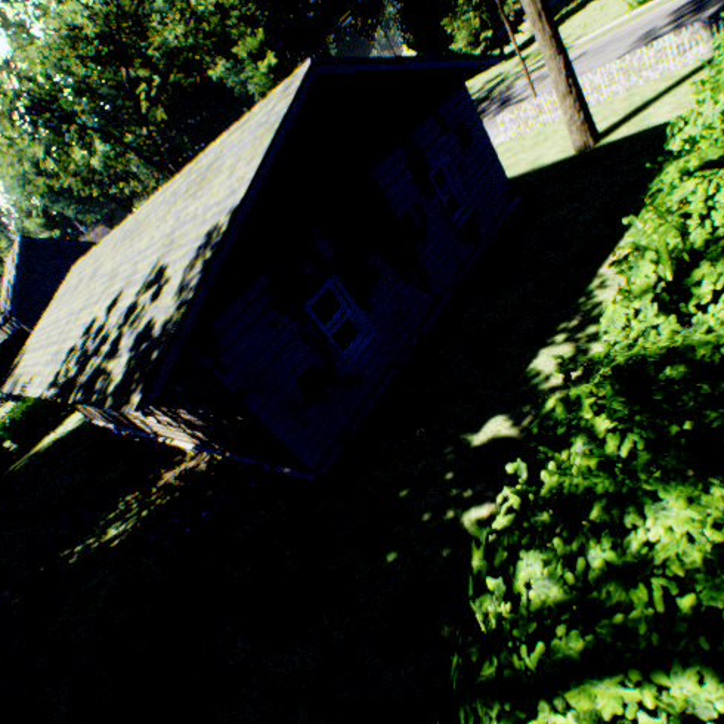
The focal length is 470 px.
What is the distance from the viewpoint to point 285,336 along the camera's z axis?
8.86 m

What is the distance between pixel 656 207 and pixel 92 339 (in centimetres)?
1163

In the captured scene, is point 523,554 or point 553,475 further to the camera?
point 553,475

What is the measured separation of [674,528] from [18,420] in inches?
1513

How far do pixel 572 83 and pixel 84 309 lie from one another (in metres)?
17.1

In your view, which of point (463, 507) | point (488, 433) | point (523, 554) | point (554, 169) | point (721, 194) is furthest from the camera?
point (554, 169)

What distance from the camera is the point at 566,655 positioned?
97.9 inches

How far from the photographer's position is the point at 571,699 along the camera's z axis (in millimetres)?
2481

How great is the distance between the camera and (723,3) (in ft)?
65.2

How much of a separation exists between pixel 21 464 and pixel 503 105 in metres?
37.4

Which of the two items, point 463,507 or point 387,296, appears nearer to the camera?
point 463,507

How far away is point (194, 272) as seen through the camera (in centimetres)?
774

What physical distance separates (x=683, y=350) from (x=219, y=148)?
10.7 m

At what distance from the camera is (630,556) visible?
295cm

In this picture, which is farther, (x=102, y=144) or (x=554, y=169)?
(x=102, y=144)

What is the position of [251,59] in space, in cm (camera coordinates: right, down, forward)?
(-1187, -3325, 5394)

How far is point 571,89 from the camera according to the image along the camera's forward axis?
15.5 m

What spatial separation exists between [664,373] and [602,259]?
617cm

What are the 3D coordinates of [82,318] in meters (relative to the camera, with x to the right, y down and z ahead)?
(-8.00, -1.24, 14.46)

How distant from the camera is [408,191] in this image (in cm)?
1102

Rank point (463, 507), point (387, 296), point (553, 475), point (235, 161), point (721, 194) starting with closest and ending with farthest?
point (553, 475) → point (721, 194) → point (463, 507) → point (235, 161) → point (387, 296)

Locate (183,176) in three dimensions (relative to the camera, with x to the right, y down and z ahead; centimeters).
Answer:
(-466, -492, 1312)

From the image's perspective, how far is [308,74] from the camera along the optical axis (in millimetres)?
8625
